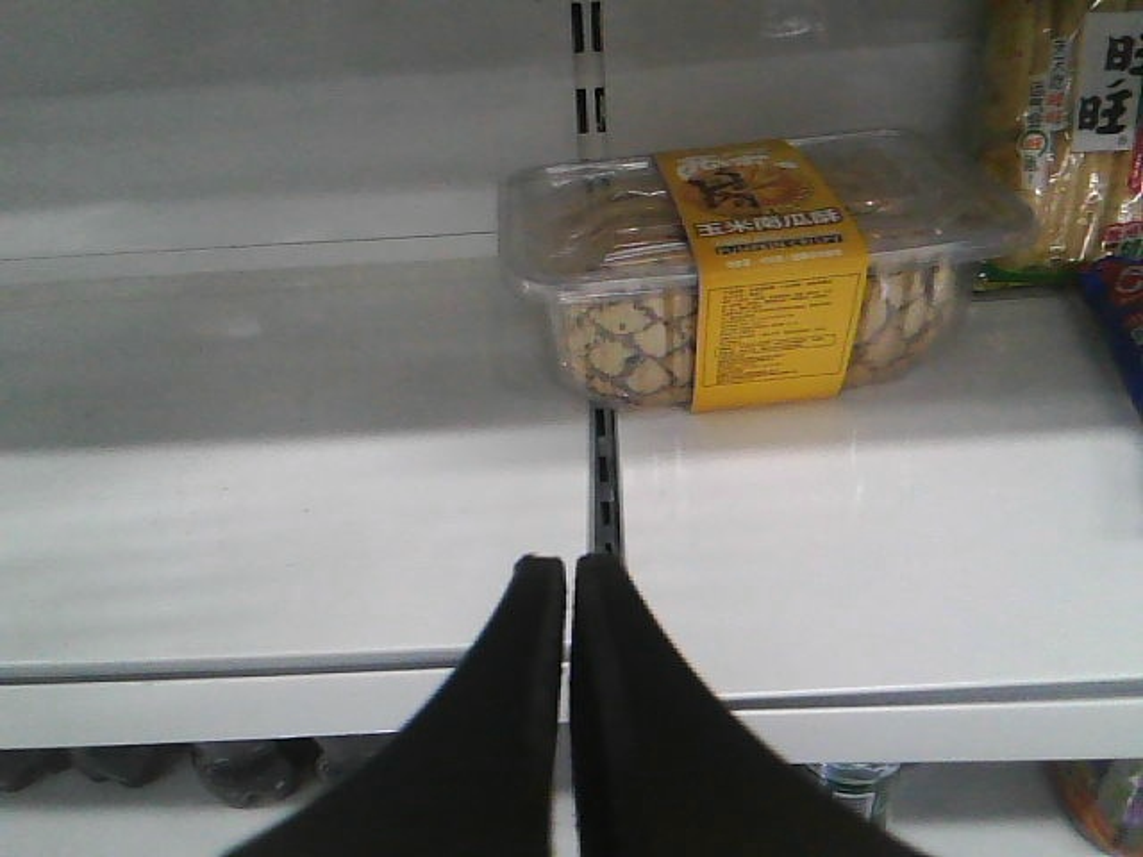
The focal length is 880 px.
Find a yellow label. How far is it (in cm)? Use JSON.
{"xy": [779, 250], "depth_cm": 38.2}
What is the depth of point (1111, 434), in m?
0.399
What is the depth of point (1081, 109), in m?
0.465
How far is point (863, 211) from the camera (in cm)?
40.4
